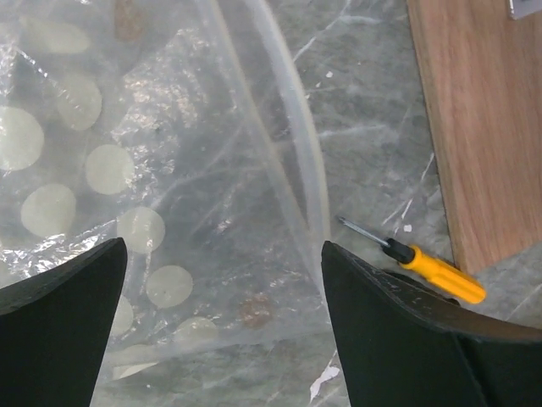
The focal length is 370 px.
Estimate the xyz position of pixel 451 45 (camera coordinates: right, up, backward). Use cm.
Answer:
(11.9, 10.5, -25.2)

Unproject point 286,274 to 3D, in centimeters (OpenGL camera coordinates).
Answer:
(1.0, -5.0, -25.9)

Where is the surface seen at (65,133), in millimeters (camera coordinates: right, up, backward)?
(-117, 40, -198)

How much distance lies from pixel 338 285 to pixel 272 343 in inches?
6.21

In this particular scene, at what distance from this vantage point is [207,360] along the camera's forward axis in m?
0.252

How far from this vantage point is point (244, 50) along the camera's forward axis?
0.222 meters

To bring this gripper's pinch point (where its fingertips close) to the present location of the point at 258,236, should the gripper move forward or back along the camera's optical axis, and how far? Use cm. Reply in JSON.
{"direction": "forward", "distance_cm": 9.9}

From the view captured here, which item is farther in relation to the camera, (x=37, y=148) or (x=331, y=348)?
(x=331, y=348)

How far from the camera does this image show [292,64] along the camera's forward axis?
233 mm

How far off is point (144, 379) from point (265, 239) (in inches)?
4.96

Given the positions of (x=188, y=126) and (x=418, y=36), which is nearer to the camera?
(x=188, y=126)

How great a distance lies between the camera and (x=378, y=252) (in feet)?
0.917

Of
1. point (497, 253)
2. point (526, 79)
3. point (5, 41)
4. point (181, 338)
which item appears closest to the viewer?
point (5, 41)

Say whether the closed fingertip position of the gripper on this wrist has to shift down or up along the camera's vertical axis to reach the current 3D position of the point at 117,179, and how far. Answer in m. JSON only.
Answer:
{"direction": "up", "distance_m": 0.033}

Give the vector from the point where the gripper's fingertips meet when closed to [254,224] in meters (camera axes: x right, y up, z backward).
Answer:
(0.008, 0.005, -0.096)

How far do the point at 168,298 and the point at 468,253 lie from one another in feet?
0.739

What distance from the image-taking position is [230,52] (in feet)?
0.720

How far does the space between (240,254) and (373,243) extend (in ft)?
0.332

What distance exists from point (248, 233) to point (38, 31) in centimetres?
16.8

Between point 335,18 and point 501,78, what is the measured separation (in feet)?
0.419

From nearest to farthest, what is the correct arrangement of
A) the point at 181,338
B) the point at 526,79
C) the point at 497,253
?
the point at 181,338 → the point at 526,79 → the point at 497,253

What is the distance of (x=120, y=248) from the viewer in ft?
0.467

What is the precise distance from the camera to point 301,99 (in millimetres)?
239

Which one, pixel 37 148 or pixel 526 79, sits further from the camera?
pixel 526 79

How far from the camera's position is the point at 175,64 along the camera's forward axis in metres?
0.211

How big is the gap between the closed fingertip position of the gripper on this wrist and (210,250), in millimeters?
93

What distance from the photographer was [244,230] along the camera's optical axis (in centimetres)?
24.3
